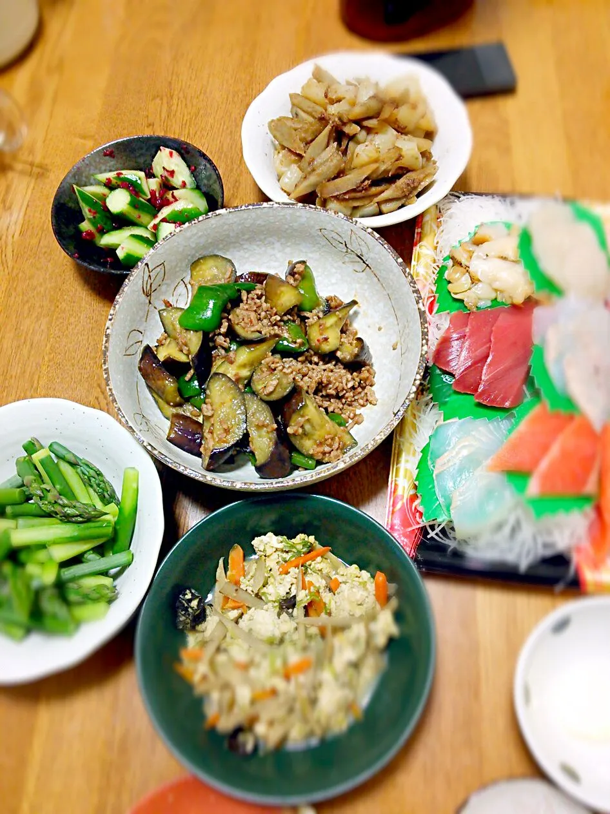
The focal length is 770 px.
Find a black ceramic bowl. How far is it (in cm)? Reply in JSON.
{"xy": [122, 160], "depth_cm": 63.0}
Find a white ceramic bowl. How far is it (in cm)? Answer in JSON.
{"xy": [272, 252], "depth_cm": 60.7}
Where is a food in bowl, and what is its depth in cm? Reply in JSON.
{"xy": [259, 368], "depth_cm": 54.0}
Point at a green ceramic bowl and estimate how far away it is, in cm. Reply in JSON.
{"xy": [335, 751], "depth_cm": 41.7}
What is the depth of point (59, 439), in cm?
53.3
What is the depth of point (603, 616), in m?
0.42
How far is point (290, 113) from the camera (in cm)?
62.6
